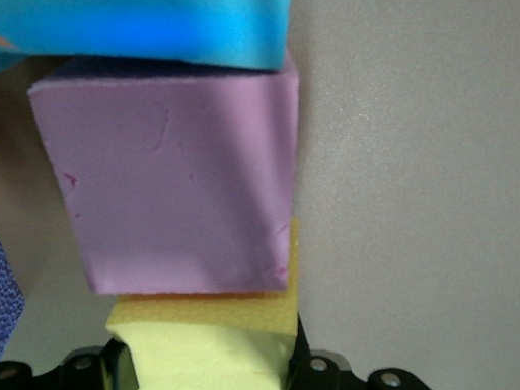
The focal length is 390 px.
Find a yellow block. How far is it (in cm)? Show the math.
Pixel: (211, 355)
Edge pixels: (107, 325), (296, 325)
Size in pixels = 296 − 107 = 189 px
True size ≈ 5.8 cm
Depth = focal length × true size ÷ size in pixels = 390 × 5.8 ÷ 189 = 12.0 cm
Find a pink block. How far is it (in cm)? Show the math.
Pixel: (172, 153)
Edge pixels: (57, 176), (293, 173)
Size in pixels = √((293 − 57)² + (176 − 173)²) = 236 px
True size ≈ 5.8 cm
Depth = focal length × true size ÷ size in pixels = 390 × 5.8 ÷ 236 = 9.6 cm
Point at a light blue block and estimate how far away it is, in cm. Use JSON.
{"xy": [193, 3], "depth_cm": 7.6}
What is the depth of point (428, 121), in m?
0.15
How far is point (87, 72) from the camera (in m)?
0.09
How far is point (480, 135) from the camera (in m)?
0.15
